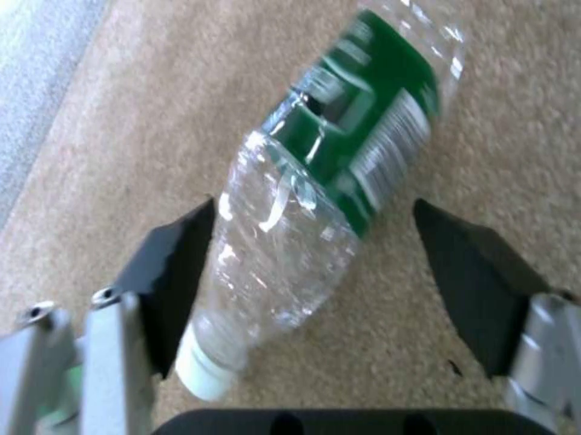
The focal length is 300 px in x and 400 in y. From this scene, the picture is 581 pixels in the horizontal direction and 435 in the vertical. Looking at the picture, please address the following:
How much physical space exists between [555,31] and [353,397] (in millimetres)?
167

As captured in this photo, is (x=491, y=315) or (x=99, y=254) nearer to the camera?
(x=491, y=315)

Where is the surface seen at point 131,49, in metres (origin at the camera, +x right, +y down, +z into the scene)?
(-0.221, -0.171, 0.401)

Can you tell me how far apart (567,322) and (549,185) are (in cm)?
8.1

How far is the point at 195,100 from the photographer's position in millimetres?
289

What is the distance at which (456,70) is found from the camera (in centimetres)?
16.3

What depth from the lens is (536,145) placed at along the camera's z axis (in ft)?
0.444

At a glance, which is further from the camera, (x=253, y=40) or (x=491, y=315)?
(x=253, y=40)

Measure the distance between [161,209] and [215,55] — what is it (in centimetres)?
12.7

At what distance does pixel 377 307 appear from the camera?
0.148 meters

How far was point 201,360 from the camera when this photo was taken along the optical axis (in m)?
0.156

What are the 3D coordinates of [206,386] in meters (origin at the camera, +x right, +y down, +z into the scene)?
(-0.046, 0.069, 0.158)

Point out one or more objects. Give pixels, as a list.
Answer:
- plastic bottle (327,199)

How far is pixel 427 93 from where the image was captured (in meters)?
0.126

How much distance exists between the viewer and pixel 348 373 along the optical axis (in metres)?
0.145

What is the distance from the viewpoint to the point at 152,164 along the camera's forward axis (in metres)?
0.292

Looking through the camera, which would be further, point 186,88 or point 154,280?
point 186,88

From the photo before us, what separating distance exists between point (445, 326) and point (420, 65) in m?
0.087
